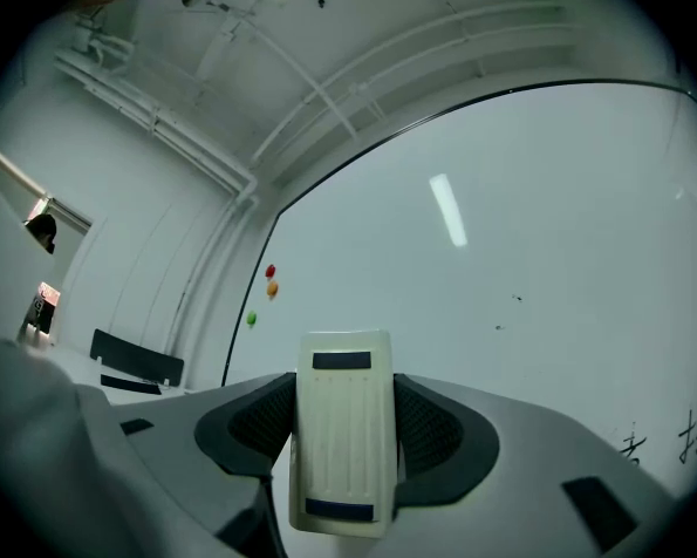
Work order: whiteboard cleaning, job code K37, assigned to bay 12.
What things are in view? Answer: In view are a gripper holding a pale block with dark bands, a whiteboard with small colorful things and black writing, a dark chair back, white pipes, and part of a person's head.
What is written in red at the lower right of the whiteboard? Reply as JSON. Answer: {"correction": "The writing at the lower right of the whiteboard is black, not red."}
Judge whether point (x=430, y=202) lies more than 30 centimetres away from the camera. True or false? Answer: False.
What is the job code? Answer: K37
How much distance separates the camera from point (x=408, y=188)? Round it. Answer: 20 centimetres.
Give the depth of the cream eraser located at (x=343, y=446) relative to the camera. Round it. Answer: 6 centimetres.
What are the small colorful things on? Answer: The small red, orange and green things are on the left side of the whiteboard.
